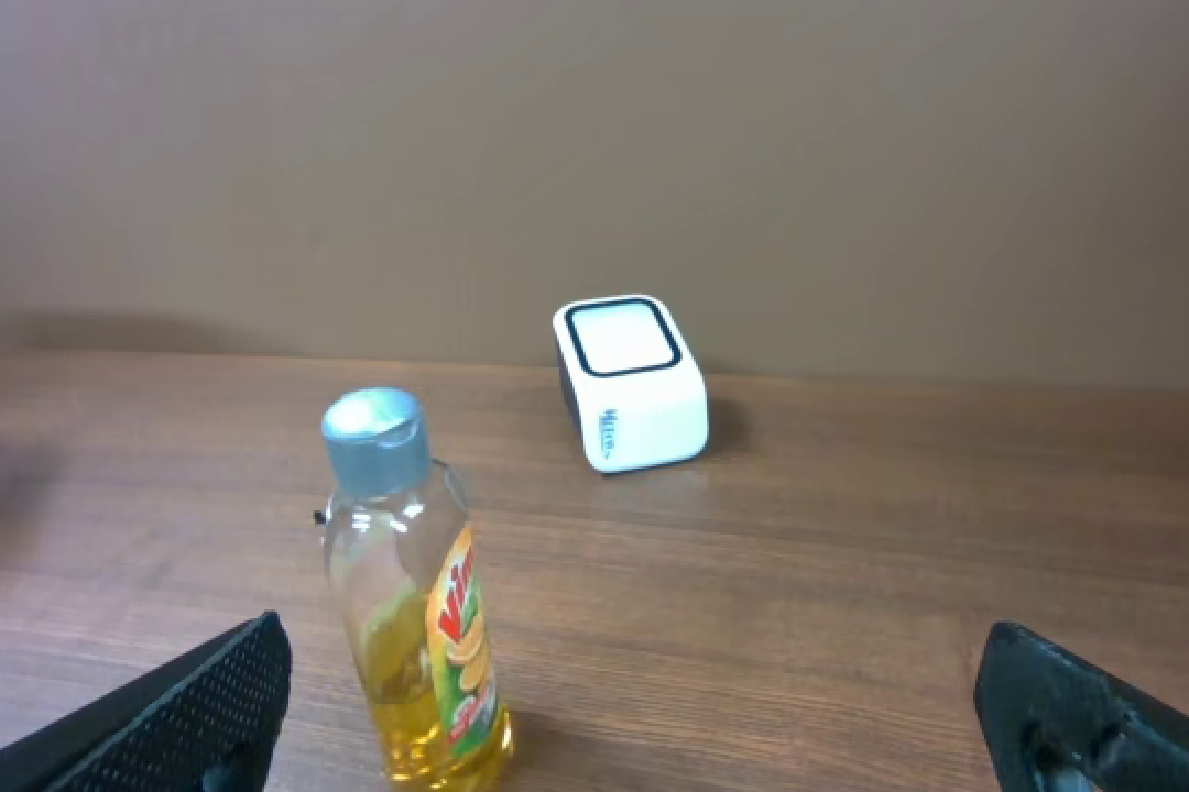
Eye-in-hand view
Reading this image like a line of English text, which would you reach first, the bottle at pixel <399, 542> or the white barcode scanner?
Answer: the bottle
Scanning the photo from top to bottom, do you reach the white barcode scanner before the bottle at pixel <399, 542>?
Answer: yes
If a function returns true when its first argument is farther from the camera, does `check(the bottle at pixel <399, 542>, the white barcode scanner)` return true?
Answer: no
After rotating this photo by 360 degrees, is the bottle at pixel <399, 542> to the right or left of the white barcode scanner?
Answer: left
If this scene were split into depth-ordered layers for compositing, would the layer for the bottle at pixel <399, 542> sit above the layer for the white barcode scanner?
Answer: yes
Starting a slow downward pan at the top of the picture, which would a viewer see before the other: the white barcode scanner or the bottle at pixel <399, 542>?
Answer: the white barcode scanner
